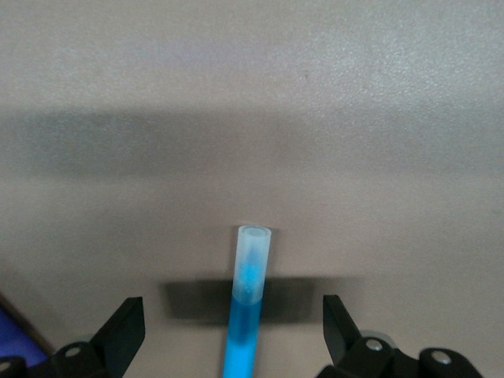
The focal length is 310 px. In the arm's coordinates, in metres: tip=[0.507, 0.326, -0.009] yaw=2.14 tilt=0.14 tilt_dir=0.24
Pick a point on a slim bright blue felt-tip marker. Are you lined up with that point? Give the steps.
Slim bright blue felt-tip marker: pixel (253, 248)
Where the gripper would land: (233, 301)
Error right in the image ≈ 0.012 m
Error up in the image ≈ 0.037 m
Image right, in the arm's axes = (cos(yaw), sin(yaw)) = (cos(2.14), sin(2.14)) = (-0.539, 0.842)
Image up, in the arm's axes = (-sin(yaw), cos(yaw)) = (-0.842, -0.539)
Move = error right × image right + error up × image up = 0.012 × (-0.539, 0.842) + 0.037 × (-0.842, -0.539) = (-0.038, -0.010) m
Goal = tip + move = (0.507, 0.326) + (-0.038, -0.010) = (0.469, 0.316) m
Distance to move = √((-0.038)² + (-0.010)²) = 0.039 m
Lined up (within 0.02 m)? 0.039 ≥ 0.02, so no
